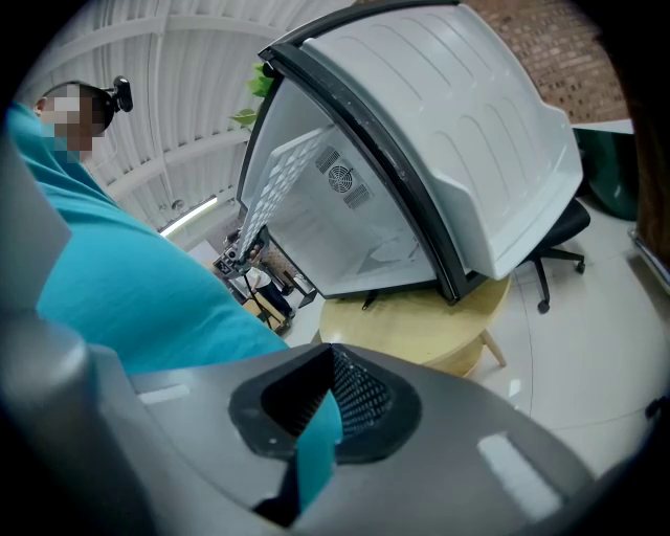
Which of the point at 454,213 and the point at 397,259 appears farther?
the point at 397,259

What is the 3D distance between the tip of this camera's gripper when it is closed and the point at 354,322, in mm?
297

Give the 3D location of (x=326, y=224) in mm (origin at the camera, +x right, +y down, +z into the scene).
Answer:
(-24, -145, 560)

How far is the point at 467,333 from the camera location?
6.93 inches

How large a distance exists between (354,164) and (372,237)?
23.0 cm

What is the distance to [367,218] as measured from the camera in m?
0.47

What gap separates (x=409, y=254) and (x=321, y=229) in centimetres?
32.1

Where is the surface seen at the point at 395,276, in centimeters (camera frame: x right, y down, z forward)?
(13.6, 2.7, 33.2)

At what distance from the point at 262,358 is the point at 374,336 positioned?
281 mm

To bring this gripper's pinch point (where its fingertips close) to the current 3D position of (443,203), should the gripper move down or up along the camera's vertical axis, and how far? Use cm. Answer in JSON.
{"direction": "up", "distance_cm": 12.2}

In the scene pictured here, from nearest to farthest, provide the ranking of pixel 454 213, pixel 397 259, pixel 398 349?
1. pixel 454 213
2. pixel 398 349
3. pixel 397 259

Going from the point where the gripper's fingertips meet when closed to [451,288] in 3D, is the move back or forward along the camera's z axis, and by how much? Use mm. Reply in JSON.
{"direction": "forward", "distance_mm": 90}

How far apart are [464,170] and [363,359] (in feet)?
0.67

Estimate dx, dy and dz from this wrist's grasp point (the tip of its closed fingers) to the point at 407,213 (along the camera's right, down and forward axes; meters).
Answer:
(0.094, -0.113, 0.064)

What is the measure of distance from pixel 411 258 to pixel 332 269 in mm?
292

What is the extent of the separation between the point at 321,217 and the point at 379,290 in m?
0.34

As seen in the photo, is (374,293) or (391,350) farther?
(374,293)

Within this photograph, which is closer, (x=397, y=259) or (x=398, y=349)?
(x=398, y=349)

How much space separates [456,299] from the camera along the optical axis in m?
0.20

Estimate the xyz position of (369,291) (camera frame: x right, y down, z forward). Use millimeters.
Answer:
(89, 66, 381)

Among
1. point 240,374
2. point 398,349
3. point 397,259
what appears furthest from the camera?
point 397,259

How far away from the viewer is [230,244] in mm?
408

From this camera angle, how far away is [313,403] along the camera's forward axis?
83 millimetres

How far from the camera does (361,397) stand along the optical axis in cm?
6.8

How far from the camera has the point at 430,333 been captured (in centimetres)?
22.1

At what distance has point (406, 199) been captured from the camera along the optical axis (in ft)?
0.52

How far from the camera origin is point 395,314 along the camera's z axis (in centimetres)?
30.7
